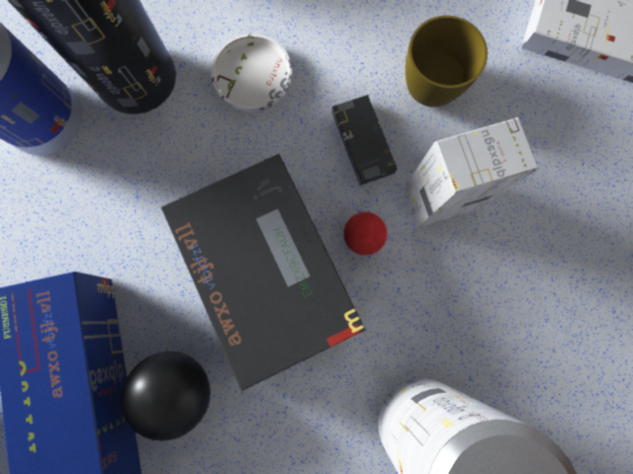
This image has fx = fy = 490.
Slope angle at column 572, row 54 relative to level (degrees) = 90
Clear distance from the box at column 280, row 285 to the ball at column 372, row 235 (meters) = 0.016
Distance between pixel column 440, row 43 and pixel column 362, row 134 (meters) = 0.080
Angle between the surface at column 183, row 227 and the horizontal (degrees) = 0
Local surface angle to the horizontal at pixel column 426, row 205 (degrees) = 90
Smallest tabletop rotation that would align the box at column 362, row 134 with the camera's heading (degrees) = 21
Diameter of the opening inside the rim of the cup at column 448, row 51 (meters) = 0.044
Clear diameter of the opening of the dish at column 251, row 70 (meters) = 0.050
